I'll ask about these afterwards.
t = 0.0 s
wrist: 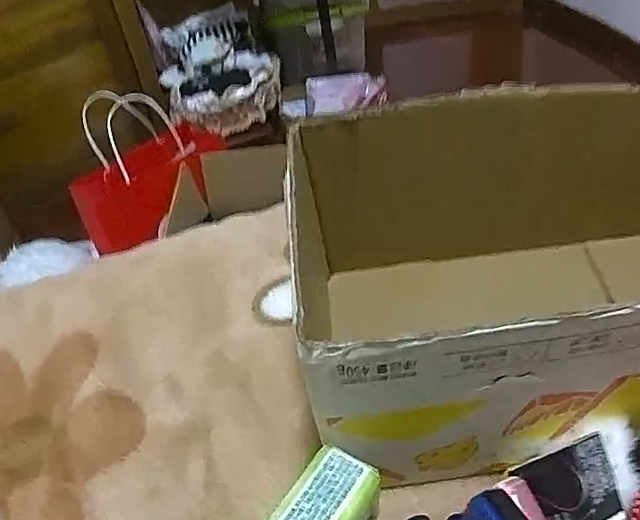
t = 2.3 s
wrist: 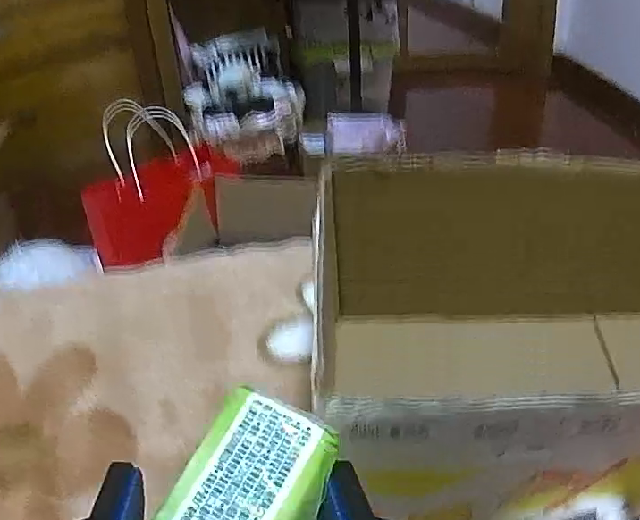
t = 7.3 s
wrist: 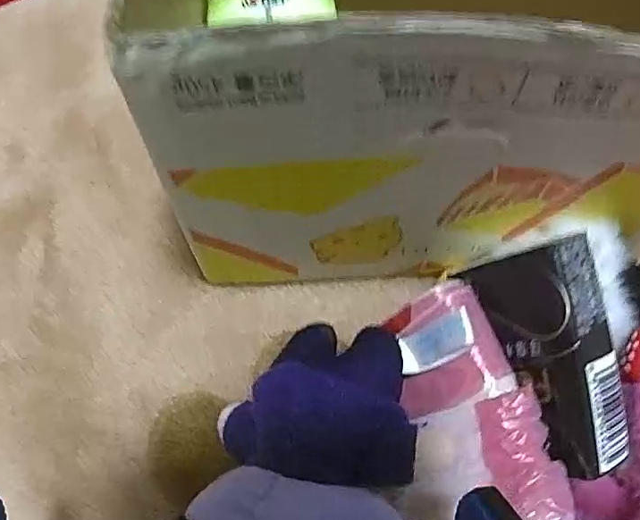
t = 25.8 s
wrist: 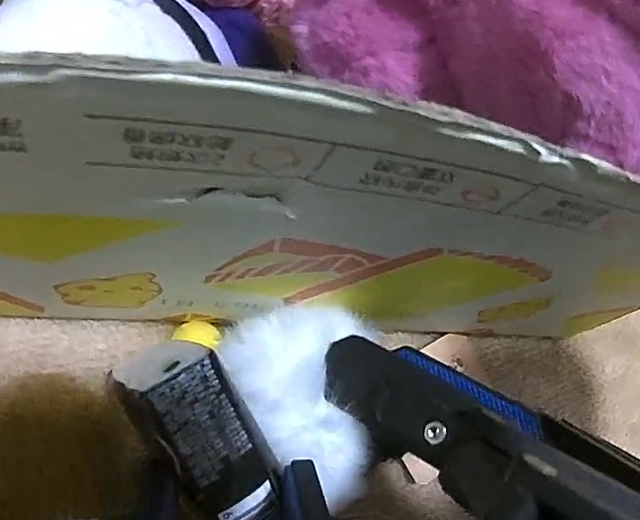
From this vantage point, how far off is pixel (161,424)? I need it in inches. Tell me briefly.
The depth is 4.1 inches.

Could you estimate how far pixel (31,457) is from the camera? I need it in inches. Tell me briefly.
It's 5.0 inches away.

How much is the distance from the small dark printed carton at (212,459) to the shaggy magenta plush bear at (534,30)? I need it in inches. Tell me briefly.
Approximately 4.1 inches.

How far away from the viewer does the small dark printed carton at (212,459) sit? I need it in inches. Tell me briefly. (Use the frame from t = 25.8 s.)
That's 4.2 inches.

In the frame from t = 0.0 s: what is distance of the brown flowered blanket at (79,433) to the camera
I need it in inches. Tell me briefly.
I'd say 10.5 inches.

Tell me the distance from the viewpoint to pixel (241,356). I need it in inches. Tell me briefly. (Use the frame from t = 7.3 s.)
Roughly 6.8 inches.

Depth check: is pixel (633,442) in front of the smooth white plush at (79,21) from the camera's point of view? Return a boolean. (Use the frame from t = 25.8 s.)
False

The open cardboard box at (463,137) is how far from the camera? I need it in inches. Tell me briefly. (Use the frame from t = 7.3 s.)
4.7 inches.

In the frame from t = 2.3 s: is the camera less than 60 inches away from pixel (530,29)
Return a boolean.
False

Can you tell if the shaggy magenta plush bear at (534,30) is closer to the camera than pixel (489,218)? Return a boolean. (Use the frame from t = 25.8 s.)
True

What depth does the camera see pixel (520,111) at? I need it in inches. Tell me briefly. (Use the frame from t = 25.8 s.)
Close to 3.9 inches.

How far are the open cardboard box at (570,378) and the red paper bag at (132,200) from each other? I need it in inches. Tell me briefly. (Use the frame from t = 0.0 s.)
Roughly 26.9 inches.

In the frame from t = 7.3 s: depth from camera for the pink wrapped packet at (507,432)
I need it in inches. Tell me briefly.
Somewhere near 5.2 inches.

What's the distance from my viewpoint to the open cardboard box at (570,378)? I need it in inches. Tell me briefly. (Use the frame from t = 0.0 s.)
Looks like 7.1 inches.

